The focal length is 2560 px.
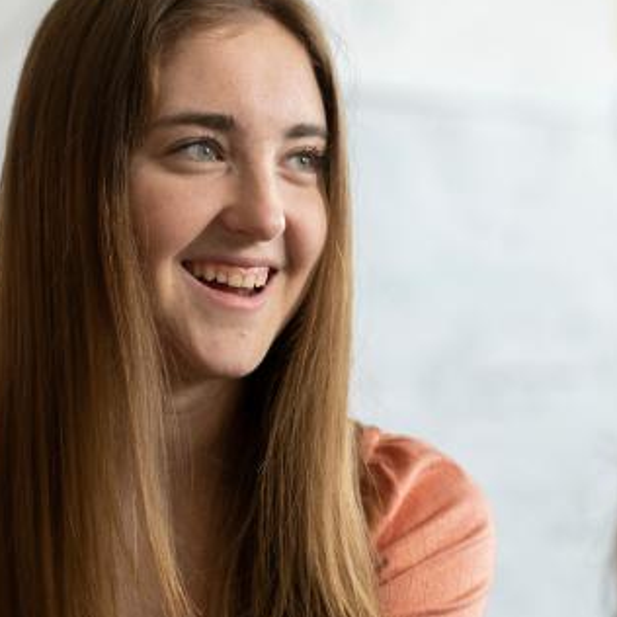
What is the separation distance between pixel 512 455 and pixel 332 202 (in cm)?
174

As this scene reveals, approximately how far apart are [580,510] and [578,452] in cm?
8

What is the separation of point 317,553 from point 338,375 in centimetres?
15

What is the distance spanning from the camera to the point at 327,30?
6.37 ft

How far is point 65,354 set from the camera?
183 cm

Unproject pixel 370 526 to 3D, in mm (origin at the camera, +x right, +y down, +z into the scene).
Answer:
(45, 158, 1856)

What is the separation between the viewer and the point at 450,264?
3.53 meters

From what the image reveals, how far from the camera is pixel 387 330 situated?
3453 mm

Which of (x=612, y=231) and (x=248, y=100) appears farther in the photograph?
(x=612, y=231)

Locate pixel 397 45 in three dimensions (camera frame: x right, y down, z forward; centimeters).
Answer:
(12, -35, 346)

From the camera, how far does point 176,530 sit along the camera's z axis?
1.85 meters

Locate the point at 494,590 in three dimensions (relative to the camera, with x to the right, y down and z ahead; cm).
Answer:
(26, 39, 357)

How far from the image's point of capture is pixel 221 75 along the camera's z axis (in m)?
1.83

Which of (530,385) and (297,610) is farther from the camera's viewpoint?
(530,385)

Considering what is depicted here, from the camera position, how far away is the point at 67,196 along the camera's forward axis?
6.03 feet

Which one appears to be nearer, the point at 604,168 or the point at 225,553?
the point at 225,553

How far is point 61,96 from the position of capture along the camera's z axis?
1.85m

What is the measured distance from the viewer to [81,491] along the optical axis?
70.2 inches

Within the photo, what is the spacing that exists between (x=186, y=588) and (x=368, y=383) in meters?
1.47

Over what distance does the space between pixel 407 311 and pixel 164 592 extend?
1.71m

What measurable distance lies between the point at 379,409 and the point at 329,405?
153 centimetres
